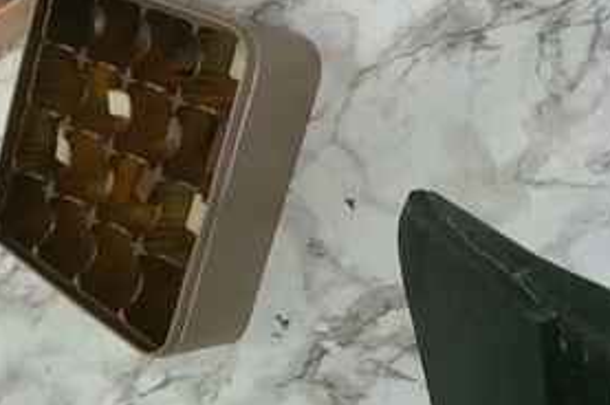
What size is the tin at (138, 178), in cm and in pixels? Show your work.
Actual span ~ 18.9 cm
Endpoints: (97, 319), (190, 2)
Apparent span = sqrt((190 - 97)**2 + (319 - 2)**2) = 330 px
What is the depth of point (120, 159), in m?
0.513
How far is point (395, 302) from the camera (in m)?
0.425
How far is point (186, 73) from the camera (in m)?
0.489
